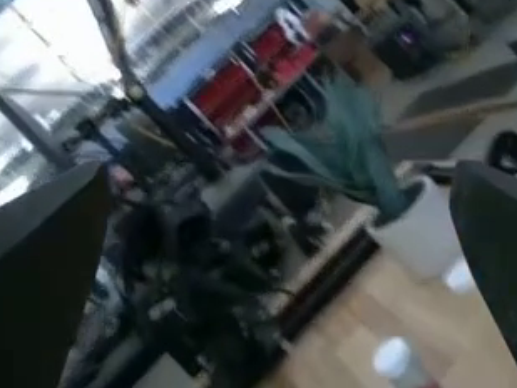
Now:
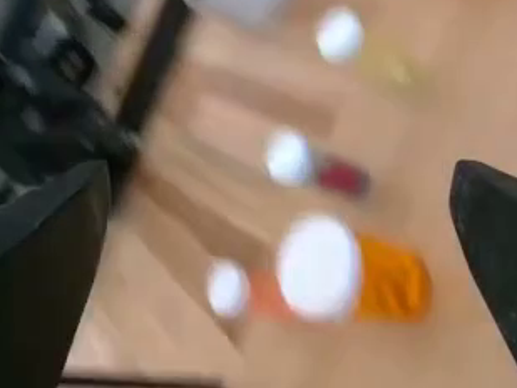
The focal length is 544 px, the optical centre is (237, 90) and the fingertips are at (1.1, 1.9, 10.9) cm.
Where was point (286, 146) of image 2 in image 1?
[393, 345]
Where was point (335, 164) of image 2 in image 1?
[430, 382]
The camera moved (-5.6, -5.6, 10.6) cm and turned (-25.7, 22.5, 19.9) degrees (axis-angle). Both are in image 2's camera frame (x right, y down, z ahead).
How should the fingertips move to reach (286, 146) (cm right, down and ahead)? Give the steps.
In image 1: (393, 345)
Lens distortion: small
Without the rotation = (393, 345) rotated by (25.7, -22.5, -19.9) degrees = (200, 57)
Parallax in y = 57 - 146 = -89 px
Pixels from centre = 57 - 90 = -33 px
Depth = (focal length * move down - pixels from centre * move ahead) / parallax = (544 * (-5.6) - (-33) * 10.6) / (-89) = (-3046.4 - (-349.8)) / (-89) = -2696.6 / (-89) = 30.3 cm
Right of the camera = (x - centre x) * depth / focal length = (286 - 237) * 30.3 / 544 = 2.7 cm
Down from the camera = (y - centre y) * depth / focal length = (146 - 90) * 30.3 / 544 = 3.1 cm
Offset = (right, down, depth) - fingertips = (2.7, 3.1, 30.3) - (1.1, 1.9, 10.9) = (1.6, 1.2, 19.4) cm
Between the fingers? no
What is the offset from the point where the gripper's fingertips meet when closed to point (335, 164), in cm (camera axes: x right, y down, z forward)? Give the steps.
In image 1: (430, 382)
Lens distortion: small
Without the rotation = (430, 382) rotated by (25.7, -22.5, -19.9) degrees = (236, 73)
Parallax in x = 236 - 335 = -99 px
Pixels from centre = 236 - 237 = -1 px
Depth = (focal length * move right - pixels from centre * move ahead) / parallax = (544 * (-5.6) - (-1) * 10.6) / (-99) = (-3046.4 - (-10.6)) / (-99) = -3035.8 / (-99) = 30.7 cm
Right of the camera = (x - centre x) * depth / focal length = (335 - 237) * 30.7 / 544 = 5.5 cm
Down from the camera = (y - centre y) * depth / focal length = (164 - 90) * 30.7 / 544 = 4.2 cm
Offset = (right, down, depth) - fingertips = (5.5, 4.2, 30.7) - (1.1, 1.9, 10.9) = (4.4, 2.3, 19.8) cm
Between the fingers? no
